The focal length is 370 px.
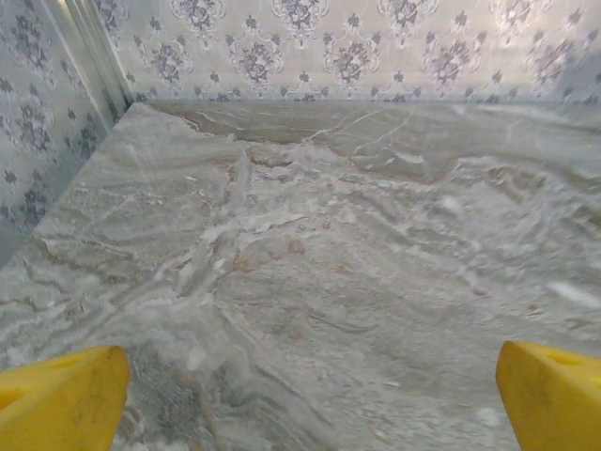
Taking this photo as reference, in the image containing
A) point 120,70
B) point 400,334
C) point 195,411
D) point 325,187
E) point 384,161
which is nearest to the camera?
point 195,411

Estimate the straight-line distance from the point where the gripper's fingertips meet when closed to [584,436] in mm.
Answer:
56

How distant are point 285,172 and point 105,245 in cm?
17.2

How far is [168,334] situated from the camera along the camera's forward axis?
9.80 inches

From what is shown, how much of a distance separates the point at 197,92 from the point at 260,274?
0.320 m

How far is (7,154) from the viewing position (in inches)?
14.03

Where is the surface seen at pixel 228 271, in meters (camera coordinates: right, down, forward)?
(-0.059, 0.034, 0.283)

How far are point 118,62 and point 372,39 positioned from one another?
31.9 centimetres

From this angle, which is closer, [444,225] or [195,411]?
[195,411]

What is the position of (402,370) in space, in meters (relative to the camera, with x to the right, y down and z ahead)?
(0.060, 0.089, 0.225)

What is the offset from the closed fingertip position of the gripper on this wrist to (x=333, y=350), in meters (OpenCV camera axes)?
(0.017, 0.045, 0.143)

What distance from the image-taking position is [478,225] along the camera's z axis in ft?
0.988

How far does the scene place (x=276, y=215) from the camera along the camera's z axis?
32.0 cm

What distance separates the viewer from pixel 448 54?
42.2 cm

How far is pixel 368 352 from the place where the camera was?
234 mm

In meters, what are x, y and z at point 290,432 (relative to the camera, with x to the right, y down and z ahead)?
(-0.008, 0.116, 0.205)

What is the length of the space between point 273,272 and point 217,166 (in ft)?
0.479

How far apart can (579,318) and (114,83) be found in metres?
0.543

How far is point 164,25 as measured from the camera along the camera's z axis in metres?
0.430

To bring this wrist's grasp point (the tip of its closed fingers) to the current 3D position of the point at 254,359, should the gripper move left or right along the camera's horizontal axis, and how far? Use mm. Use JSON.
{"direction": "left", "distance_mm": 34}

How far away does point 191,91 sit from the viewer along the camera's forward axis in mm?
488

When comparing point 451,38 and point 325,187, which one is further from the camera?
point 451,38

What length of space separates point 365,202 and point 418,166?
73 millimetres

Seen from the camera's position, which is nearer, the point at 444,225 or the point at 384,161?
the point at 444,225

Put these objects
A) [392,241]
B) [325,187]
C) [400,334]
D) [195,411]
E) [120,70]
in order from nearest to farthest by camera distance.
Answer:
[195,411], [400,334], [392,241], [325,187], [120,70]

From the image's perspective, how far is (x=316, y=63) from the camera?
44.5cm

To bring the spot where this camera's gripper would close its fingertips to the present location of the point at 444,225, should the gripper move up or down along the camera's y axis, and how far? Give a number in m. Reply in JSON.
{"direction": "up", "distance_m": 0.036}
